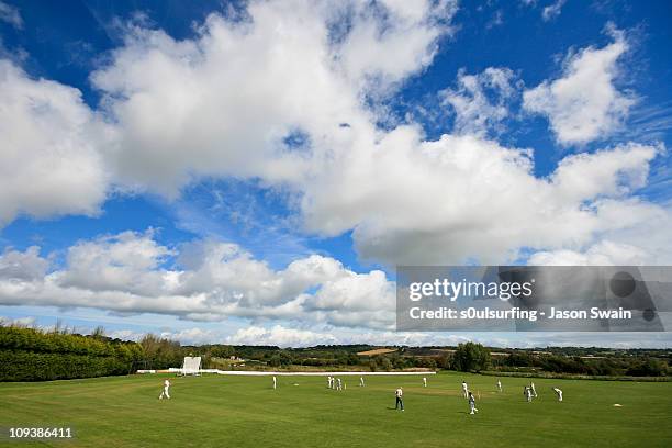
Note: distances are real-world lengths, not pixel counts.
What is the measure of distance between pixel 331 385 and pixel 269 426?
38.3 metres

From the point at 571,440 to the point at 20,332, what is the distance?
69399 mm

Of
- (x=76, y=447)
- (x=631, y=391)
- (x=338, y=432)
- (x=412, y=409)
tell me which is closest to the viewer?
(x=76, y=447)

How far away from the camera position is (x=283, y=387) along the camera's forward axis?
64.4 meters

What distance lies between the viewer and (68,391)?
166 ft

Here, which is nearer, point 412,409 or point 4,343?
point 412,409

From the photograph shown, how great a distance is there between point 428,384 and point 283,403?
3949 centimetres

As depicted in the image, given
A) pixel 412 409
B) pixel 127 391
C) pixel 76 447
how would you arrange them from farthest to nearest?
pixel 127 391
pixel 412 409
pixel 76 447

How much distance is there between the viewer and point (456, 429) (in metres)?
29.0

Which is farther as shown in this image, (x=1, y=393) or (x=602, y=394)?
(x=602, y=394)

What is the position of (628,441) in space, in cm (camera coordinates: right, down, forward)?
(1563, 1164, 2470)

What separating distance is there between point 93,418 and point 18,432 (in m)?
6.08

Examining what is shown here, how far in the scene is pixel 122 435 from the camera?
24.7 metres

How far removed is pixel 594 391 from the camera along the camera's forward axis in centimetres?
6500

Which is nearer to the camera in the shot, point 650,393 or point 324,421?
point 324,421

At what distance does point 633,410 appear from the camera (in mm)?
41219

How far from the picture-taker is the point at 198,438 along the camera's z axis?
24.5 metres

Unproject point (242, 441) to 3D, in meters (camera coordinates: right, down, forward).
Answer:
(-4.85, 11.26, 23.89)

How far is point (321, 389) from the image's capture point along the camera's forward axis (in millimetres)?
62562

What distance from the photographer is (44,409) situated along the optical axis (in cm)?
3403

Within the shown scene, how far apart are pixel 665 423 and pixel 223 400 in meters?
36.8

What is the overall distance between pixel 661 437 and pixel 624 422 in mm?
7798

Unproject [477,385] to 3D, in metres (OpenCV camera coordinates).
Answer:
(22.97, 26.37, 75.31)
